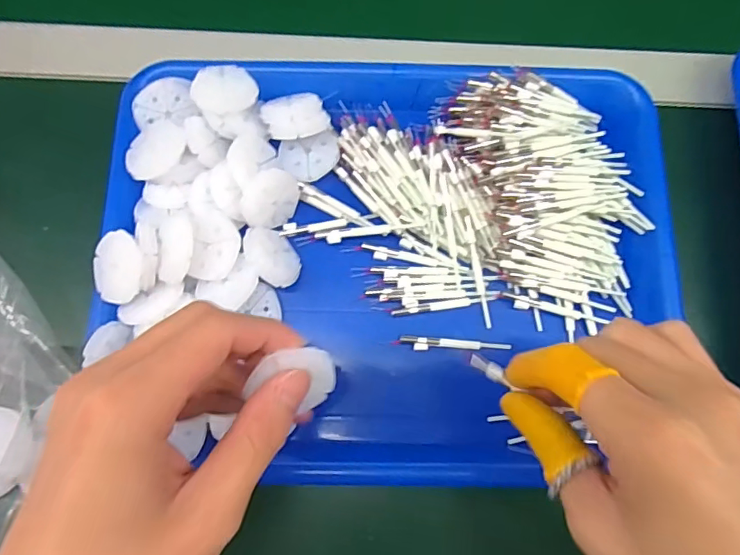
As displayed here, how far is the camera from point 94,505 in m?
0.163

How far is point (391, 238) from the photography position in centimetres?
31.7

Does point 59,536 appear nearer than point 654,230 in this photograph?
Yes

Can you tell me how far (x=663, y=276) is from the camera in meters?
0.300

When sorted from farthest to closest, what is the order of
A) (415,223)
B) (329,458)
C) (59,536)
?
(415,223) → (329,458) → (59,536)

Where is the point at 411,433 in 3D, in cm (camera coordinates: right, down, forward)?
(2.3, 8.7, 28.5)

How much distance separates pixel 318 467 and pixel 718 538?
0.600ft

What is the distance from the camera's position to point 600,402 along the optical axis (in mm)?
181

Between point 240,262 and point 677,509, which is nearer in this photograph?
point 677,509

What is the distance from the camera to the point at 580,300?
1.012 ft

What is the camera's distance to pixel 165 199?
0.988ft

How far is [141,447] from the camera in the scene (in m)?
0.169

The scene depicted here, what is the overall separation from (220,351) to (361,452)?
127mm

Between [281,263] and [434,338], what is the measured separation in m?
0.100

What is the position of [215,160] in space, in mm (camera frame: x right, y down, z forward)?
(-92, -69, 304)

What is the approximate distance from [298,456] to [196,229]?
135 millimetres

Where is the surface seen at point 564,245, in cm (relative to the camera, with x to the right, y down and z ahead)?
(11.7, -1.9, 30.8)

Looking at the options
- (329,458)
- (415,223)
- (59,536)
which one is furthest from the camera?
(415,223)

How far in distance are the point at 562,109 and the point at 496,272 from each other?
112mm

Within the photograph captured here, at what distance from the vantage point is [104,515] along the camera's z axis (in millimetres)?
164

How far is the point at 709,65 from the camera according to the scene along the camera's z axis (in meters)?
0.352

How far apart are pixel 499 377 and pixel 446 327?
0.222 feet

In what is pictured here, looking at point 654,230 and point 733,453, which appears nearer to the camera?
point 733,453
